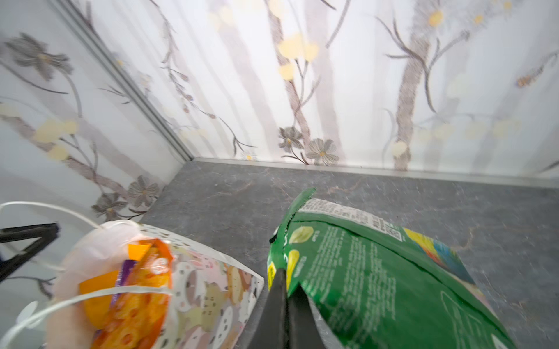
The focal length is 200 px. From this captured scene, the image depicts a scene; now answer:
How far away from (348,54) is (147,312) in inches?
19.62

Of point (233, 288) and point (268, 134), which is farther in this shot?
point (268, 134)

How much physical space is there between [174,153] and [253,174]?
39.7 centimetres

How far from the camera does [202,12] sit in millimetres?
437

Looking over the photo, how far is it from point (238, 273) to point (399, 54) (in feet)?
1.592

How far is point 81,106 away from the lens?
22.19 inches

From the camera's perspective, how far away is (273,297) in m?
0.075

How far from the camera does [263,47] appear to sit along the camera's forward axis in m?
0.448

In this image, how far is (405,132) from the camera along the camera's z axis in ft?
1.561

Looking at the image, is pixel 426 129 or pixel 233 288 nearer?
pixel 233 288

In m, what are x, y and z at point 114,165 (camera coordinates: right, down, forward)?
(-0.565, -0.007, 0.645)

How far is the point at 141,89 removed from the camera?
670 mm

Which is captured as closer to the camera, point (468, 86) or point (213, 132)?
point (468, 86)

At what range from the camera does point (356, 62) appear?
1.342 ft

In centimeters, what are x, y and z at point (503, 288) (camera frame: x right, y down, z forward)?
(35.8, 18.9, 32.5)

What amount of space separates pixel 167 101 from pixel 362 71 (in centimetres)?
62.1

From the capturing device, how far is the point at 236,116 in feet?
2.054
